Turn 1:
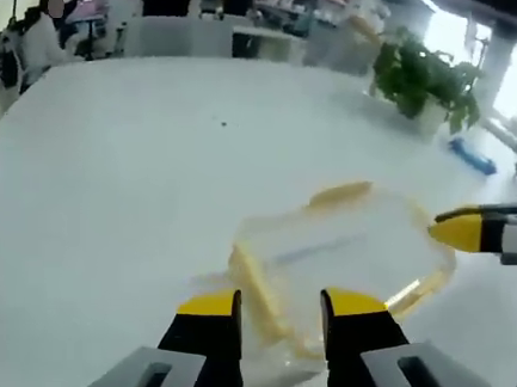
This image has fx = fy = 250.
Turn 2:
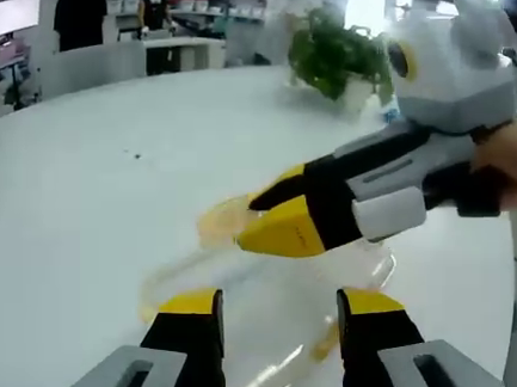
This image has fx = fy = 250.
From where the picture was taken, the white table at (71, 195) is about 28.5 cm away.
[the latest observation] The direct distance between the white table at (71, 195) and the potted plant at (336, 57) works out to 63.9 cm.
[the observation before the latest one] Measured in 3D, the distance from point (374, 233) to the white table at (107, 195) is 31.2 cm.
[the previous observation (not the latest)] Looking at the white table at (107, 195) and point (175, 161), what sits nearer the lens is the white table at (107, 195).
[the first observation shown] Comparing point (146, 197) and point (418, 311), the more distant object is point (146, 197).
